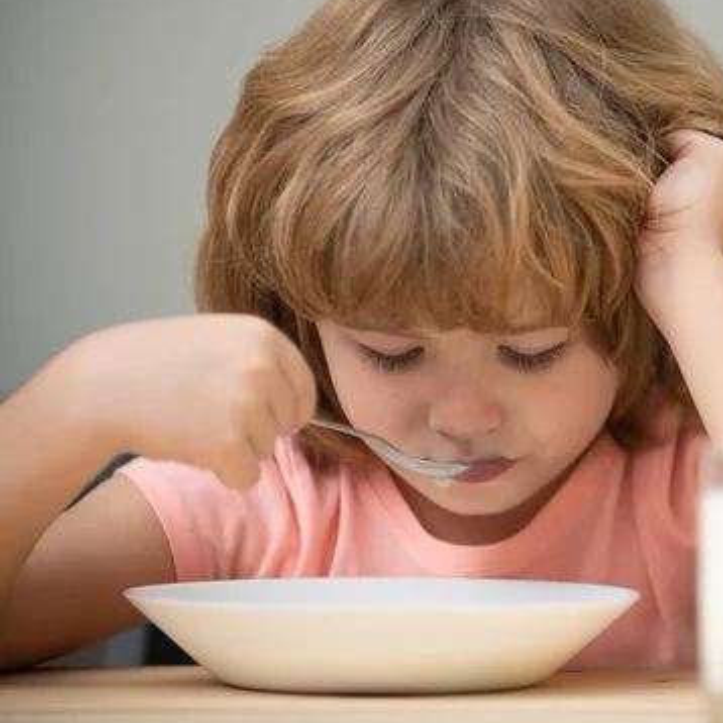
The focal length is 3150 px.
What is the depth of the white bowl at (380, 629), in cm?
136.7
